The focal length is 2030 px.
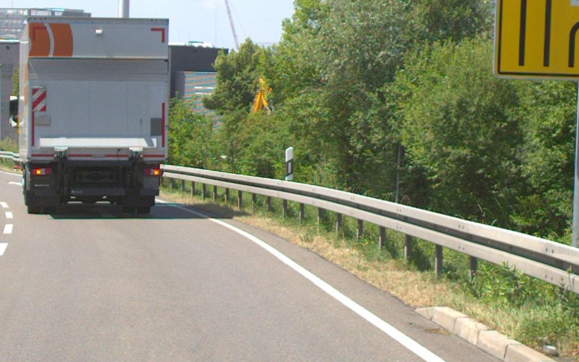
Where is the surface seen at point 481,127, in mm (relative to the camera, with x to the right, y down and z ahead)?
(5535, -1551, 58688)

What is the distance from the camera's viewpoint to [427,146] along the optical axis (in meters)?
64.8

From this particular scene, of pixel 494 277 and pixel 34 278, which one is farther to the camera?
pixel 34 278

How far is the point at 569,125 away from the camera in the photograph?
47.0 meters

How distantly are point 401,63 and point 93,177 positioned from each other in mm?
32960

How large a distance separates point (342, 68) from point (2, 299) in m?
51.6

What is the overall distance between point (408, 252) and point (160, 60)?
12.2m

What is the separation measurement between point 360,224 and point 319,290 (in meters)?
8.79

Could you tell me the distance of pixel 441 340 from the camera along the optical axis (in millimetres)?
15306

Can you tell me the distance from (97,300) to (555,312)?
5259 millimetres

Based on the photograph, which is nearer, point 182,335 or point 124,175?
point 182,335

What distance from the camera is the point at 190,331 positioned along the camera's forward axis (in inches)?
617

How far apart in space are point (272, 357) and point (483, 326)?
1.99 metres

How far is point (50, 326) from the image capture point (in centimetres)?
1607

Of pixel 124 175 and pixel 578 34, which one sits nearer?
pixel 578 34

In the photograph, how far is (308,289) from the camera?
66.2 feet

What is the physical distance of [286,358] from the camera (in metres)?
14.0

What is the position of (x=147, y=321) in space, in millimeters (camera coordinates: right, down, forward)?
(-1166, 1145, 16647)

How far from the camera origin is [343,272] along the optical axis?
2282 cm

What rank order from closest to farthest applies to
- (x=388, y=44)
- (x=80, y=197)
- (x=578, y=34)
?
(x=578, y=34)
(x=80, y=197)
(x=388, y=44)

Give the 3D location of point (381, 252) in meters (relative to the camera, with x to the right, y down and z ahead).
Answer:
(1.12, 0.86, 24.84)

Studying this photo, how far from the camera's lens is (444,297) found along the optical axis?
62.4 ft

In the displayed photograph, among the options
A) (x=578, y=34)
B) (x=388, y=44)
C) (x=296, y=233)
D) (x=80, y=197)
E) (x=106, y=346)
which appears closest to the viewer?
(x=106, y=346)
